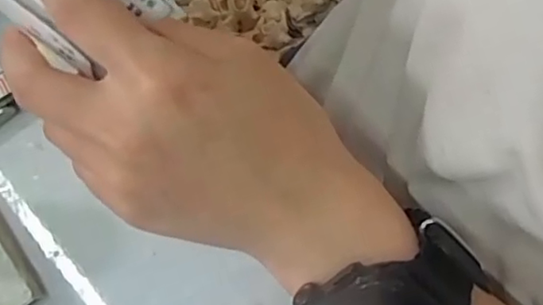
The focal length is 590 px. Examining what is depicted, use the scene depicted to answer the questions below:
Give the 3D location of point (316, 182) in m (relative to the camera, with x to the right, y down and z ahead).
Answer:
(0.015, 0.009, 0.196)

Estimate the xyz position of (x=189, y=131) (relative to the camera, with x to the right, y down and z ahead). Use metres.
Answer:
(-0.025, -0.007, 0.182)

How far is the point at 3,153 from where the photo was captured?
251 mm

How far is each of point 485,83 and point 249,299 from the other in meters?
0.118

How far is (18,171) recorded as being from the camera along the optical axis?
24.9 centimetres

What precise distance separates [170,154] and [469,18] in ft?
0.344

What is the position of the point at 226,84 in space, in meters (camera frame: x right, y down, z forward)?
(-0.014, -0.022, 0.186)

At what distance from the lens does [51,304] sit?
0.237m

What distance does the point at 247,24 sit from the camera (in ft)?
1.431

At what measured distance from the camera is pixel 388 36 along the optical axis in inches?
11.81

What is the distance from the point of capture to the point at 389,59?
0.966 feet

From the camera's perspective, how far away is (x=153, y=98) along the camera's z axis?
18.0 centimetres

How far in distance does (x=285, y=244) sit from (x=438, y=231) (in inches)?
1.98

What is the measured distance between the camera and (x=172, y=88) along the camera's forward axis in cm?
17.9

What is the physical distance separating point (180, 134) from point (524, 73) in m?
0.103

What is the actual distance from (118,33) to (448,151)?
0.119 meters

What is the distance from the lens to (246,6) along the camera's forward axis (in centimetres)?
42.7
